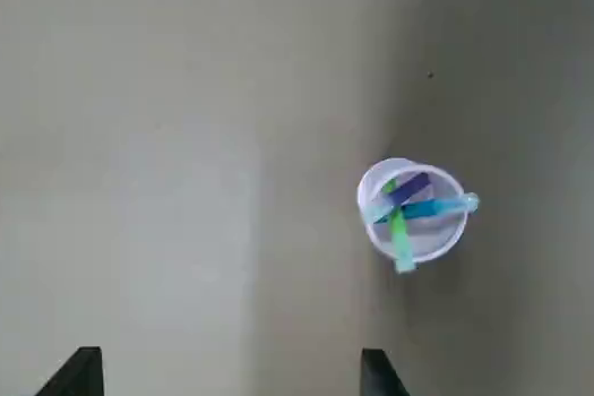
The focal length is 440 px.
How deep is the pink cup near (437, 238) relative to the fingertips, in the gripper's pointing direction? approx. 26.6 cm
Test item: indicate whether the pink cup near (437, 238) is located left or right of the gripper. right
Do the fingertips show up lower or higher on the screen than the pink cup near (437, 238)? lower
